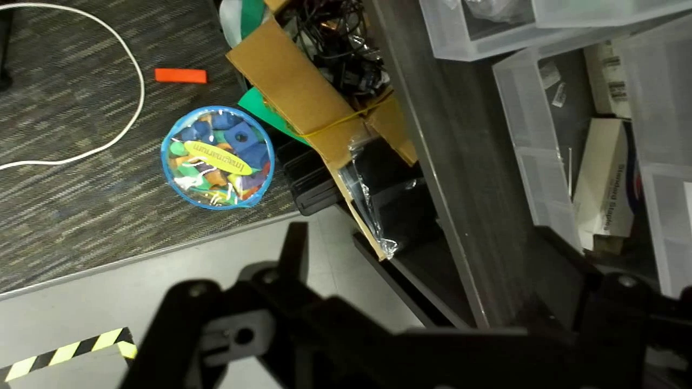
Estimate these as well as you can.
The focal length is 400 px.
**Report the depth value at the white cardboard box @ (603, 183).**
Approximately 36.7 cm

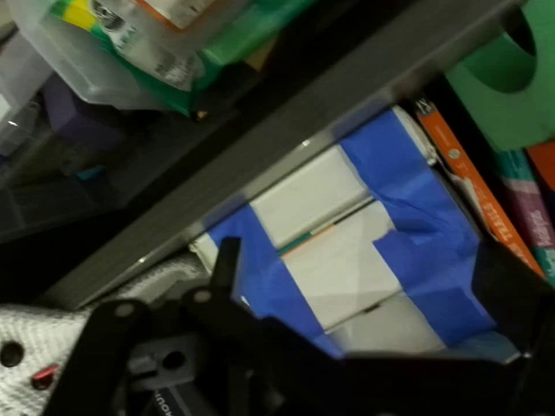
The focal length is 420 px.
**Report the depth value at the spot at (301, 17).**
Approximately 37.5 cm

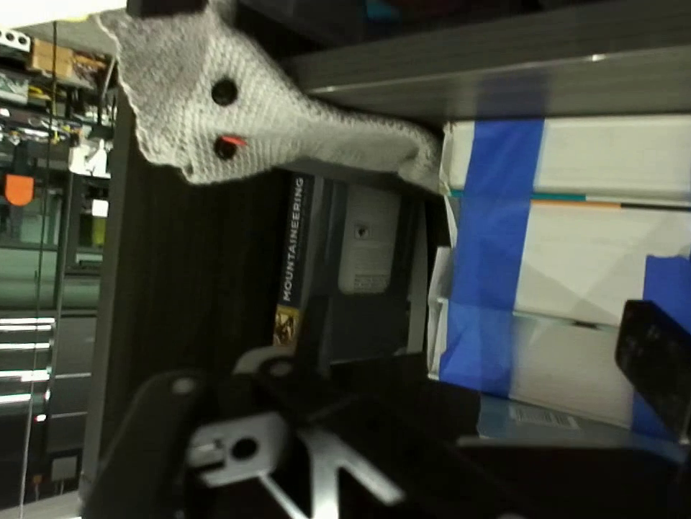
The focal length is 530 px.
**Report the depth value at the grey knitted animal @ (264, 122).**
Approximately 38.4 cm

